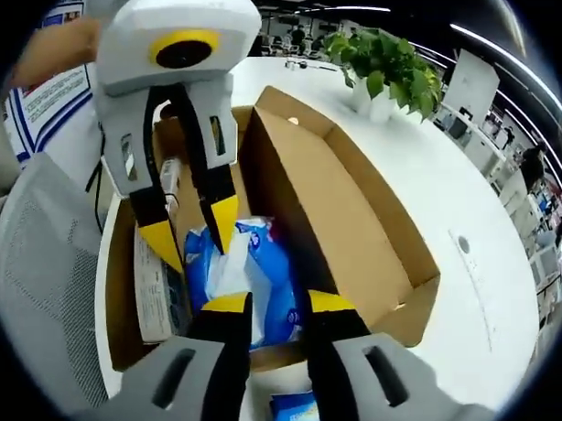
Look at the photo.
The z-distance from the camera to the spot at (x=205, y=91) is 9.6 centimeters.
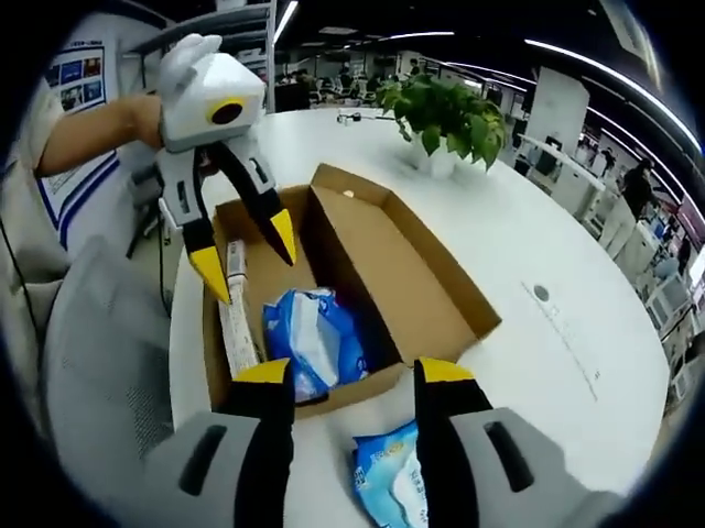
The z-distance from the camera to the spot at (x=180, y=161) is 12.6 centimeters.
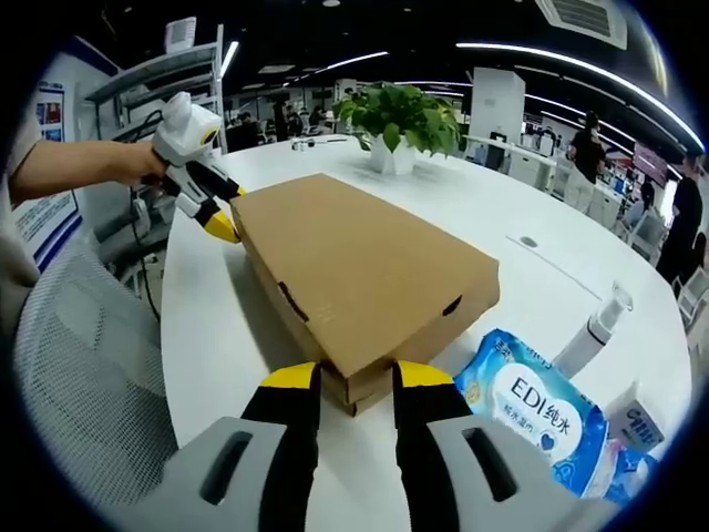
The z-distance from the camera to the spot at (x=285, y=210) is 23.8 centimeters.
